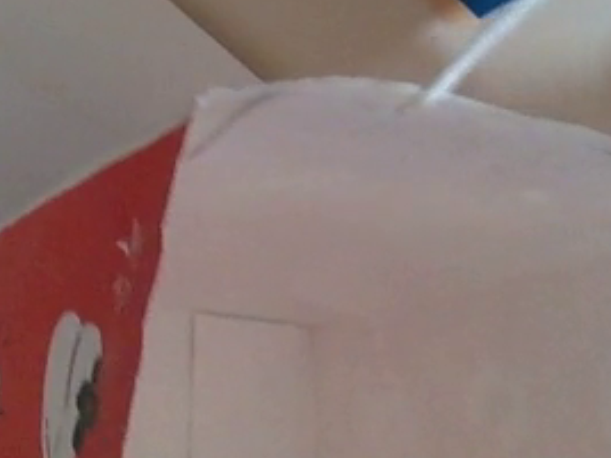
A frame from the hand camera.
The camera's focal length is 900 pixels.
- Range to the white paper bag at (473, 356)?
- 40 centimetres
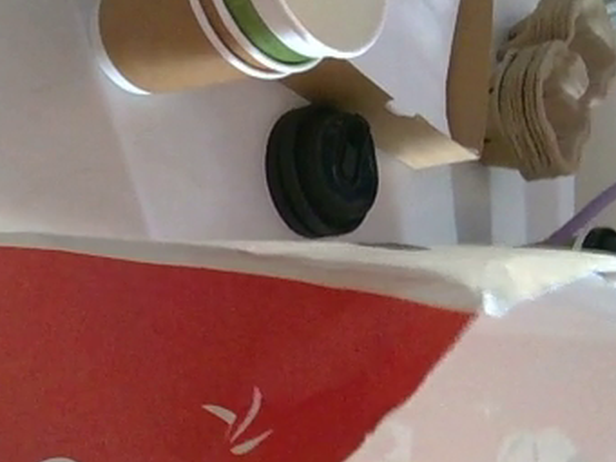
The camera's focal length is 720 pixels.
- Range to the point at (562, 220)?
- 84 centimetres
